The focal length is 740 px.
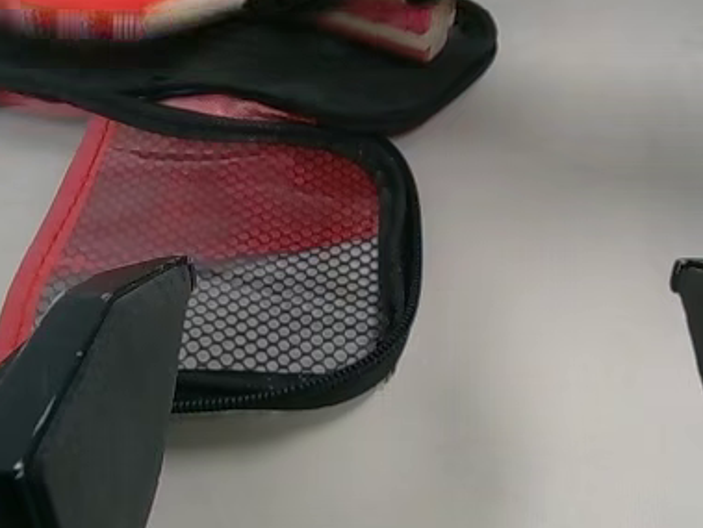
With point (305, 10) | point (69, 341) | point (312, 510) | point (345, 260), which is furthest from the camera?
point (305, 10)

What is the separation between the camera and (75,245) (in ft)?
0.789

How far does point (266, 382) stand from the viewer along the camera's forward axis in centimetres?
19.2

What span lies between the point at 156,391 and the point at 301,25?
24.4cm

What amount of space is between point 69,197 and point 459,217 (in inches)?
5.27

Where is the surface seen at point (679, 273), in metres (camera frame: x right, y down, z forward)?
(0.047, 0.001, 0.104)

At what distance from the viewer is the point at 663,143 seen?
0.248m

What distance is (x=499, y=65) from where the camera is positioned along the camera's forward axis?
0.944 ft

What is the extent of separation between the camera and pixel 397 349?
7.82 inches

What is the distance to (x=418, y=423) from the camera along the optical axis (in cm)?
18.8

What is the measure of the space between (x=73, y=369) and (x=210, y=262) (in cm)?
16.2

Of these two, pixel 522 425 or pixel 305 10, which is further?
pixel 305 10

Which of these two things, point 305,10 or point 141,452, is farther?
point 305,10

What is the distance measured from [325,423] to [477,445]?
0.127 ft

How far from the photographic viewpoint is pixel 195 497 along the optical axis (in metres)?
0.182

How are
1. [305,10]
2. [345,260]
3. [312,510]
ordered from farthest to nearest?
[305,10], [345,260], [312,510]

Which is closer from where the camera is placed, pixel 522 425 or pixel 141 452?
pixel 141 452

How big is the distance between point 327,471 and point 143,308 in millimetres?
109

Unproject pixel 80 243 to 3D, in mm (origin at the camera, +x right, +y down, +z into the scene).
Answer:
(-87, -7, 240)

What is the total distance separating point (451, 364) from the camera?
0.199 m

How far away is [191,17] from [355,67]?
0.073m

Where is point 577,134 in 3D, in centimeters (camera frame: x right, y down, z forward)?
(8.0, -4.6, 25.5)

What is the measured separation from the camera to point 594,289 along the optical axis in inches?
8.22
